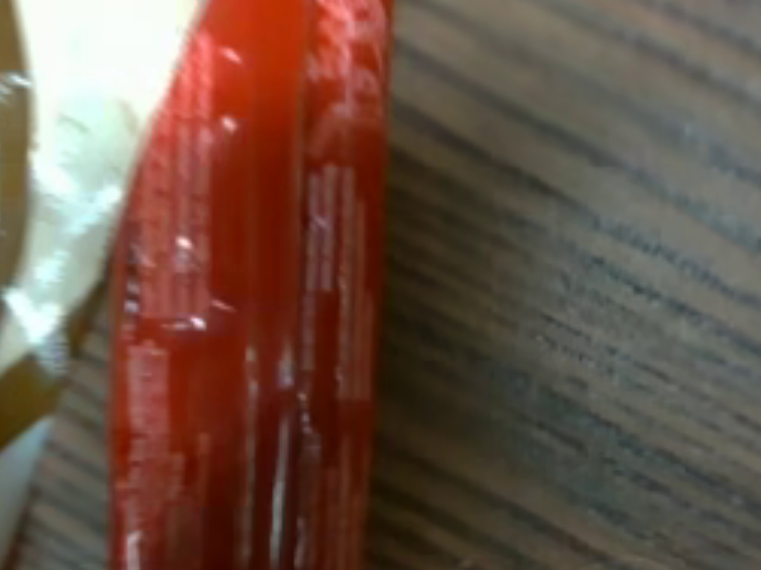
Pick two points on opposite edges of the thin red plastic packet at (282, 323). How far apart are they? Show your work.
True span ≈ 2.7 cm
Opposite edges: (120, 315), (375, 329)
Apparent span = √((375 - 120)² + (329 - 315)²) = 255 px
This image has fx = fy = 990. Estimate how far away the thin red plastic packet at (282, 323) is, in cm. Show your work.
Distance from the camera = focal length × true span / apparent span = 990 × 2.7 / 255 = 10.5 cm
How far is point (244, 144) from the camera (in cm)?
9.9
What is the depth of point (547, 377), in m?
0.107
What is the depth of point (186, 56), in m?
0.102
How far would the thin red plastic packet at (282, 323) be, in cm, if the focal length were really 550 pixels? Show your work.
Distance from the camera = focal length × true span / apparent span = 550 × 2.7 / 255 = 5.8 cm
